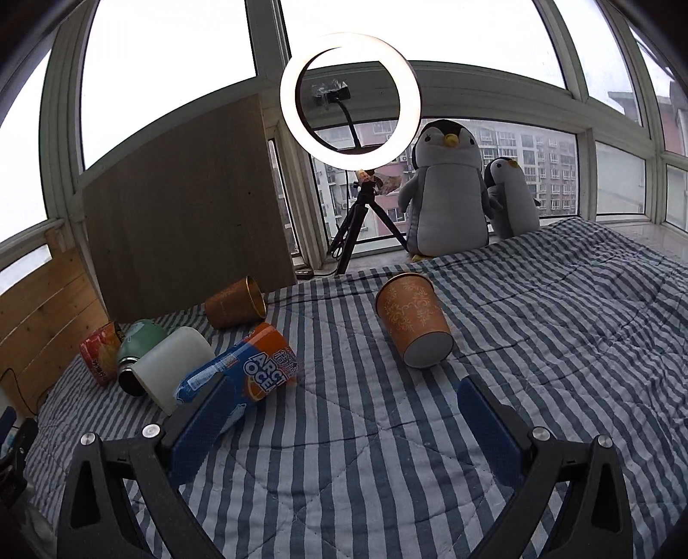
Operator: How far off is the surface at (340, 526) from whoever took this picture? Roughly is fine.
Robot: ~5 inches
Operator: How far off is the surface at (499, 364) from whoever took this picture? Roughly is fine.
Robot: ~9 inches
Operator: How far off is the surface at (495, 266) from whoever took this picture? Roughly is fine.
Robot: ~16 inches
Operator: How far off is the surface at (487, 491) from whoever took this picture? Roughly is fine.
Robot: ~5 inches
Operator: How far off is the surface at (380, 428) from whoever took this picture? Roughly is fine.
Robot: ~8 inches
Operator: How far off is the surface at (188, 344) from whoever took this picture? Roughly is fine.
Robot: ~10 inches
